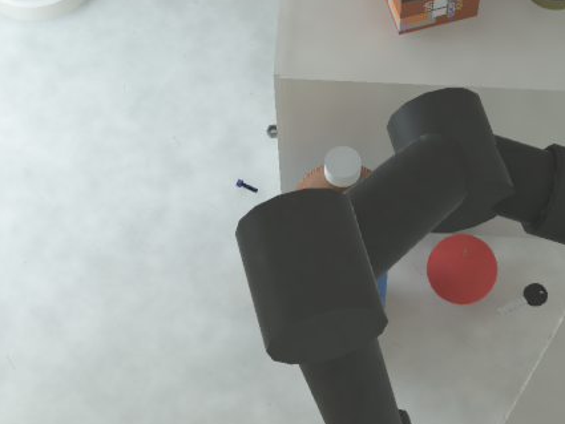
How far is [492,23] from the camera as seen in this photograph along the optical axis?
1260mm

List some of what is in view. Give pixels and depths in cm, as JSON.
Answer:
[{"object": "key", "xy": [528, 298], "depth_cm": 144.2}]

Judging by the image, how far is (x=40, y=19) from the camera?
1.615 metres

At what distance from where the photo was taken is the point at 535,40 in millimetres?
1250

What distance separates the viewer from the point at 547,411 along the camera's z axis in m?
2.352

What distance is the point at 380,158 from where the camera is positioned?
53.24 inches

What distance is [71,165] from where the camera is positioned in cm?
153.3

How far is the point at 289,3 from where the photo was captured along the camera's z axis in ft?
4.184
